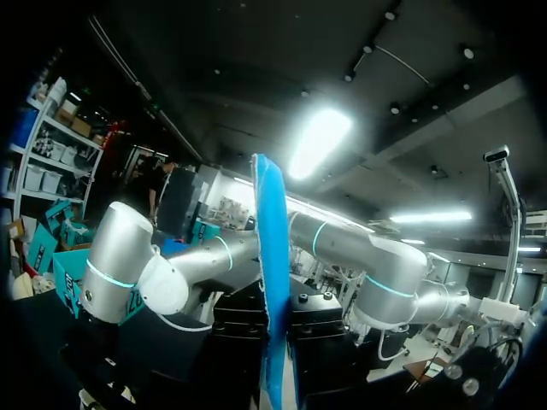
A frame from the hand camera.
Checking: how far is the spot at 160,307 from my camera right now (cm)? 24.1 centimetres
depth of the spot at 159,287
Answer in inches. 9.7 inches
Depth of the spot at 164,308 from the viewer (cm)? 24.6 centimetres
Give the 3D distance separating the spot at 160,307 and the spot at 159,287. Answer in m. 0.041 metres
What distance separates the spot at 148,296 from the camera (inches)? 9.2 inches
